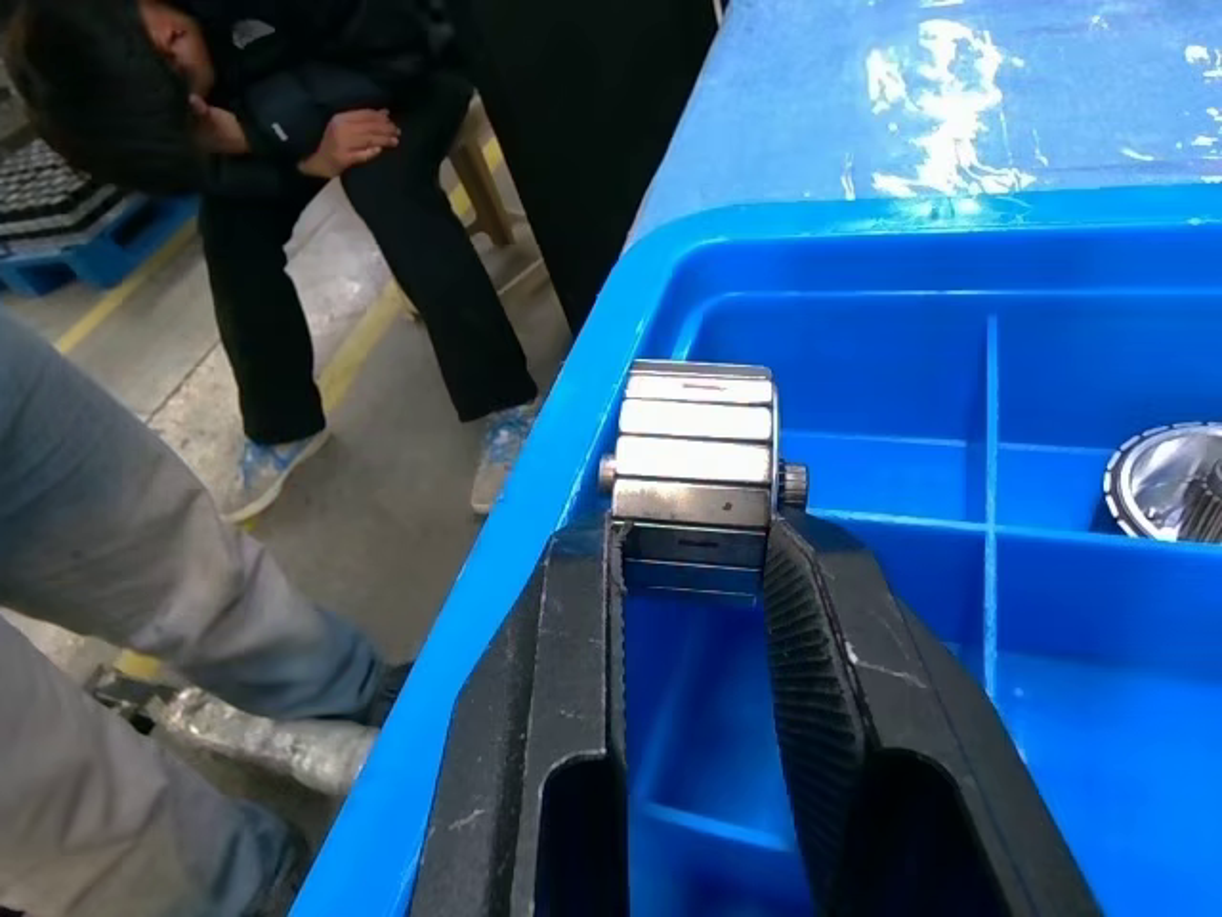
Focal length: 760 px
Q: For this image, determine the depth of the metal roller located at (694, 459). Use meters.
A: 0.099 m
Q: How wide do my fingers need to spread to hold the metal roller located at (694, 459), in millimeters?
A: 28 mm
